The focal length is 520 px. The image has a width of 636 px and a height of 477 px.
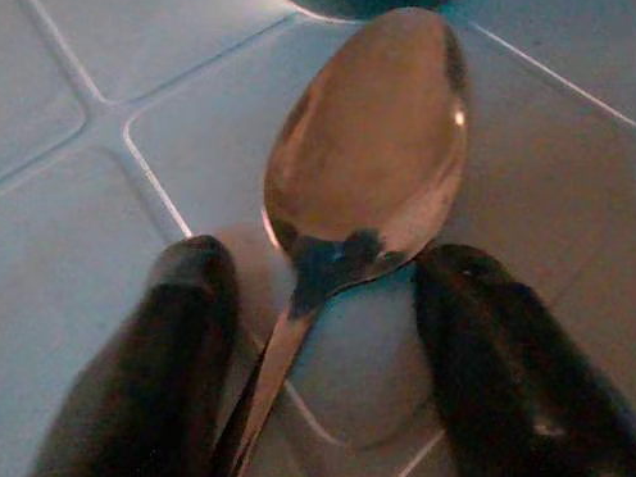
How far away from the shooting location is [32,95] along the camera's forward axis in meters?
0.13

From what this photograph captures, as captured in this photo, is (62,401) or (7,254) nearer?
(62,401)

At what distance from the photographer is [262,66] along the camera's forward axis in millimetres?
131

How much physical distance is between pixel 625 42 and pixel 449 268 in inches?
3.18

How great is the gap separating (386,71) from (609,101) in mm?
50

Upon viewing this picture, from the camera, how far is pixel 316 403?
0.287ft

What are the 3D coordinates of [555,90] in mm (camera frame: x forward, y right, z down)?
(122, 54, -34)

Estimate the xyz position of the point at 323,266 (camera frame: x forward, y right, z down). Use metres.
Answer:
(0.103, 0.001, 0.005)

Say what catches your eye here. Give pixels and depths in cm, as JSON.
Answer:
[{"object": "spoon", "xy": [373, 150], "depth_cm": 10.9}]

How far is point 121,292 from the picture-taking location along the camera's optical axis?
0.09 metres

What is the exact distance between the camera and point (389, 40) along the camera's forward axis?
0.391 ft

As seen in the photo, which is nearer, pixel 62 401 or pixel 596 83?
pixel 62 401

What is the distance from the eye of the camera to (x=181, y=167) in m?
0.11

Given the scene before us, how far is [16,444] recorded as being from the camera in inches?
3.13

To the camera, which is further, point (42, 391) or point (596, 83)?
point (596, 83)

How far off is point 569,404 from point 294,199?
0.210ft

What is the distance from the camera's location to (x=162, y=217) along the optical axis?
10.5 cm

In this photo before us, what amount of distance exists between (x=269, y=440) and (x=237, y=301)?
0.03 meters
